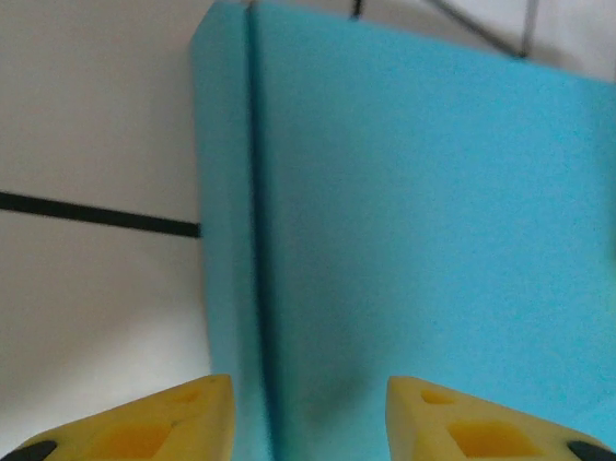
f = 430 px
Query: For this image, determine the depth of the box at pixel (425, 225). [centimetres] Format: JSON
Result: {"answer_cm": 11.9}
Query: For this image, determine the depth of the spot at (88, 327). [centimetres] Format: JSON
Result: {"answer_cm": 10.1}
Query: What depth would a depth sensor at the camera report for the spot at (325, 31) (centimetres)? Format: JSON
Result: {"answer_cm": 10.2}
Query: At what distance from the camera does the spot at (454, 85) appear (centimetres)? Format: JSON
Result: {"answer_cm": 12.8}
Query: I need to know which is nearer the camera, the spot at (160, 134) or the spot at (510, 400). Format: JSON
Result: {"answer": "spot at (160, 134)"}
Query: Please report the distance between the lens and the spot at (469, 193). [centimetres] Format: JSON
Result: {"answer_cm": 13.1}
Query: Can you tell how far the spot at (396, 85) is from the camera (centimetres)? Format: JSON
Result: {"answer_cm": 11.4}
